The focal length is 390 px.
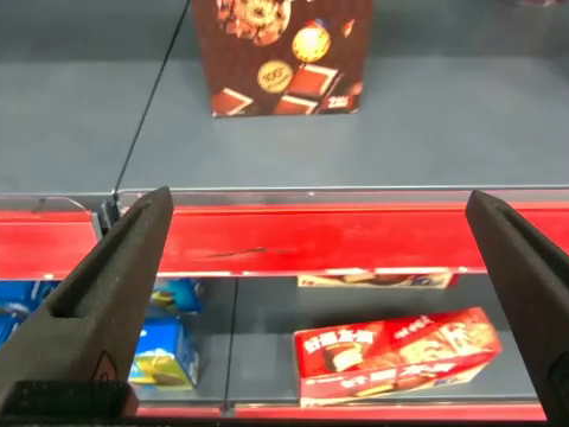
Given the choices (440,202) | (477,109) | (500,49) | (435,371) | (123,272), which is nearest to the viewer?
(123,272)

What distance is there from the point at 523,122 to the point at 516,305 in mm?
173

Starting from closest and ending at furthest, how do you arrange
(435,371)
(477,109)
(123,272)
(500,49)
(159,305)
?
(123,272) → (477,109) → (500,49) → (435,371) → (159,305)

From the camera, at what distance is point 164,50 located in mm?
292

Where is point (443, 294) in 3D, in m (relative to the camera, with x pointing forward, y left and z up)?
(0.554, -0.231, -0.118)

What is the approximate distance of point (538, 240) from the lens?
94 mm

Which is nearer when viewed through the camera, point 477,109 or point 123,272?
point 123,272

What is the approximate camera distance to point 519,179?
19.7 centimetres

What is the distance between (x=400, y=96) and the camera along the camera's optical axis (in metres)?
0.243

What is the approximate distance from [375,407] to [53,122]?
0.449 m

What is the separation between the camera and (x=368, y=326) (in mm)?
451

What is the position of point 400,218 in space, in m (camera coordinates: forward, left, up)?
(0.198, -0.060, -0.003)

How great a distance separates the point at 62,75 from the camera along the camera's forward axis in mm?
276

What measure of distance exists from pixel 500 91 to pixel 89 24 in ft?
1.046

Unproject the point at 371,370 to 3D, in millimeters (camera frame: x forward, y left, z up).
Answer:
(420, -95, -172)

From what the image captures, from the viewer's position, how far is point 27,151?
22.8 centimetres

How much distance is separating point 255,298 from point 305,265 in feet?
1.202

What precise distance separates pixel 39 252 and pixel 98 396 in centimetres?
18.7

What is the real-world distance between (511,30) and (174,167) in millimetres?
274

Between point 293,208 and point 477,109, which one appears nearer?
point 293,208

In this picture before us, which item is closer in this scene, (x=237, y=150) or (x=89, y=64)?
(x=237, y=150)

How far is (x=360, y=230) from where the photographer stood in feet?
0.665

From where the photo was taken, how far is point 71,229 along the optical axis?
0.206 meters
